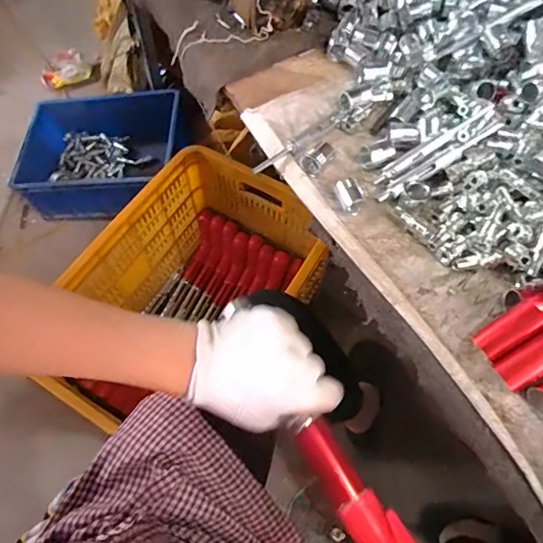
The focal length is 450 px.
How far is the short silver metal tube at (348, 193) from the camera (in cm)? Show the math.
Endpoints: (348, 177), (348, 213)
Real span: about 4.0 cm
Apparent span = 213 - 177 = 36 px
Distance from the camera = focal length * real span / apparent span = 450 * 4.0 / 36 = 50.0 cm
